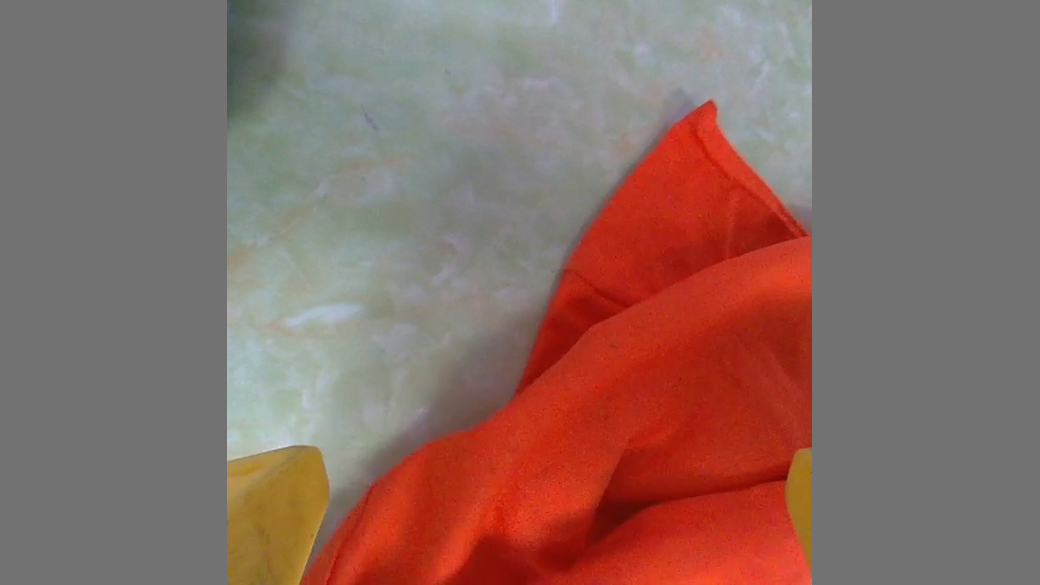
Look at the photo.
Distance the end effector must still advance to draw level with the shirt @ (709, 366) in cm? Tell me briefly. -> Approximately 12.6 cm.
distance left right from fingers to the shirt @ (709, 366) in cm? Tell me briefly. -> 7.7 cm to the right, roughly.
